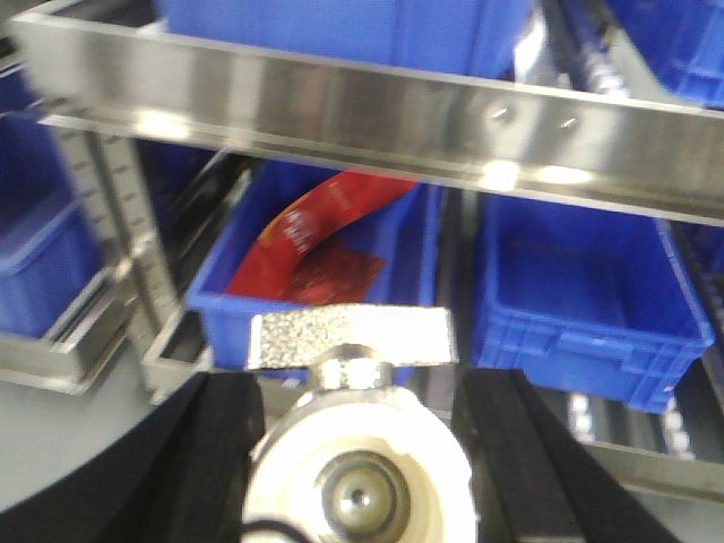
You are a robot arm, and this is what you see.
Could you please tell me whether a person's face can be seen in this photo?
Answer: No, there is no person's face in view.
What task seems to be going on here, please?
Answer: Picking or placing items in bins
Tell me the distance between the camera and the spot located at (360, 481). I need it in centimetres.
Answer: 11.2
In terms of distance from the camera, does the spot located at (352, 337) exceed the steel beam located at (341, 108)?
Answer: No.
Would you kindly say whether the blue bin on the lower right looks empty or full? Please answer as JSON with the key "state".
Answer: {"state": "empty"}
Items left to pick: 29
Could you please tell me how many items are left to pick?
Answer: 29 items
